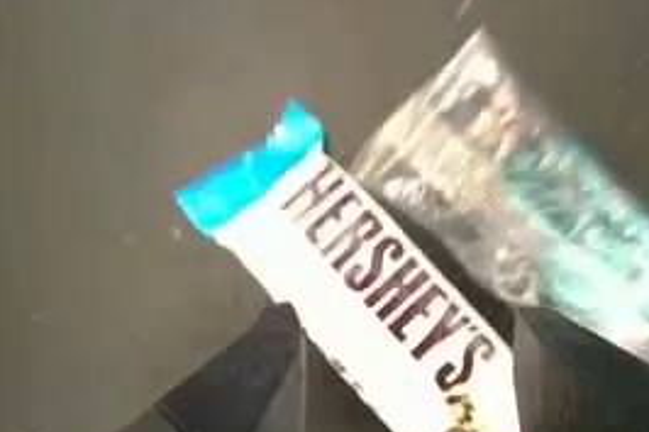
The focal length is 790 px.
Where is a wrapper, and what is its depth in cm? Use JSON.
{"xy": [281, 203], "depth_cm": 16.4}
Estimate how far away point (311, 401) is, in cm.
16.6
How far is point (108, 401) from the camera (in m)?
0.170
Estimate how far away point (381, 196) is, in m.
0.167
